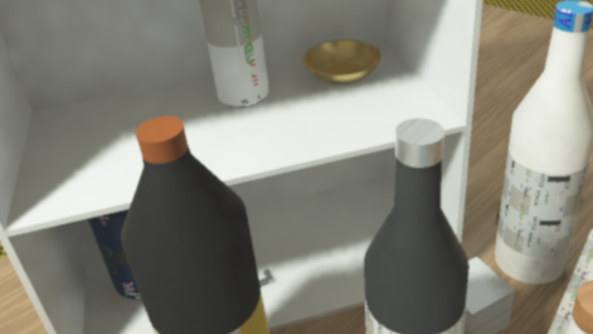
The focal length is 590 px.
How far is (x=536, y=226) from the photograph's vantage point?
1.935ft

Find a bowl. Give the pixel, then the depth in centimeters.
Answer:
(341,61), 64.4 centimeters

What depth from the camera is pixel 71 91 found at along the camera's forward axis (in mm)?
625

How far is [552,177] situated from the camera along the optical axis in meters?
0.550

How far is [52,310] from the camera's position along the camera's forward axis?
0.551 m

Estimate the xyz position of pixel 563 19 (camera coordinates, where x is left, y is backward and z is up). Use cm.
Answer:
(-22.6, -48.5, 12.5)

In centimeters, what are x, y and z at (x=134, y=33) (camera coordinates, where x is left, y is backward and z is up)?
(16.6, -60.6, 13.8)

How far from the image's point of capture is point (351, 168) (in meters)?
0.781

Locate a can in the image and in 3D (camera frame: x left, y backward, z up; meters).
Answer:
[233,32], at (0.057, -0.539, 0.124)

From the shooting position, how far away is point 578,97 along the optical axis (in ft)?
1.697

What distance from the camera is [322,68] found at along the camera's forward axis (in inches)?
24.97

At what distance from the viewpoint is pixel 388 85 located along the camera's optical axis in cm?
60.2
